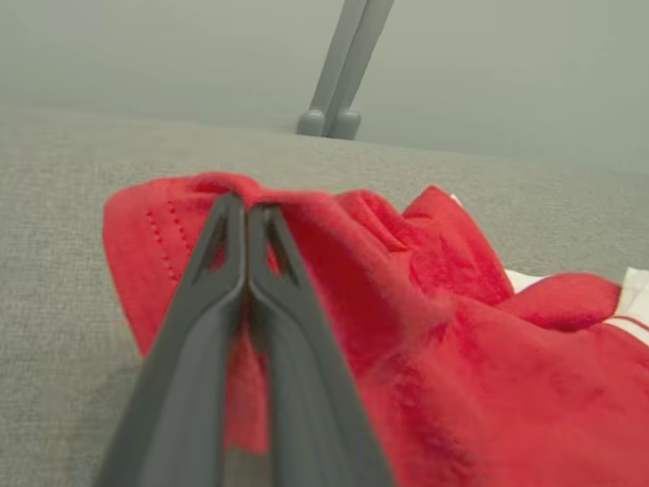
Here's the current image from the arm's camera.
Find the difference in distance from the camera, the point at column 348, row 21 versus the point at column 499, row 218.
A: 24 cm B: 14 cm
A
Find the difference in distance from the camera, the point at column 613, row 87 versus the point at column 52, row 465.
A: 108 cm B: 66 cm C: 41 cm
B
Find the difference in distance from the camera, the point at column 368, row 86 versus the point at column 19, row 436.
A: 86 cm B: 53 cm
B
Work out how far the point at column 348, row 21 is from the point at column 368, row 86.
A: 11 cm B: 19 cm C: 57 cm D: 33 cm
A
Camera-to-point at column 484, row 161 range?
A: 18 cm B: 11 cm C: 28 cm D: 44 cm
D
